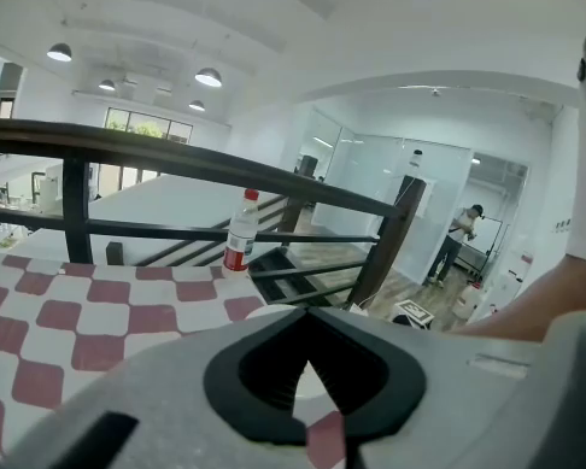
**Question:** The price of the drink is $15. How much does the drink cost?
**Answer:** The drink costs $15.

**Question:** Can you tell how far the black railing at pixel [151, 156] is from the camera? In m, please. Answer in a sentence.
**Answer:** The distance from the camera to the black railing at pixel [151, 156] is 0.35 m.

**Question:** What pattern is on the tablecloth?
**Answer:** The tablecloth has a red and white checkered pattern.

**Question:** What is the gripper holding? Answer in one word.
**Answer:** Nothing

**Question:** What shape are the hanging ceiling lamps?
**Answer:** The hanging ceiling lamps are dome-shaped.

